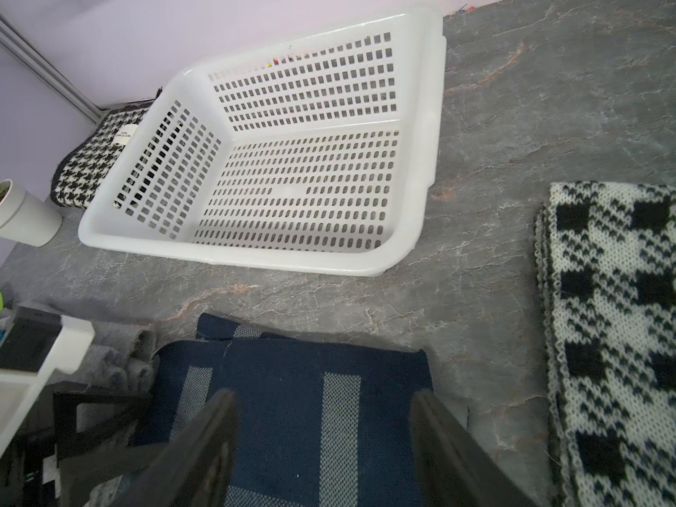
**Question:** Tell me how far it is between point (179, 343) and point (521, 72). I need it in cm. Return JSON.
**Answer:** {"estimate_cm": 47.8}

**Question:** Tell me how far it is between point (216, 32) and point (469, 369). I need it in cm. Return JSON.
**Answer:** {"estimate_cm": 62.2}

**Question:** Tell me how far it is between point (394, 110) and point (248, 417). I need it in cm. Return JSON.
**Answer:** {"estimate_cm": 33.9}

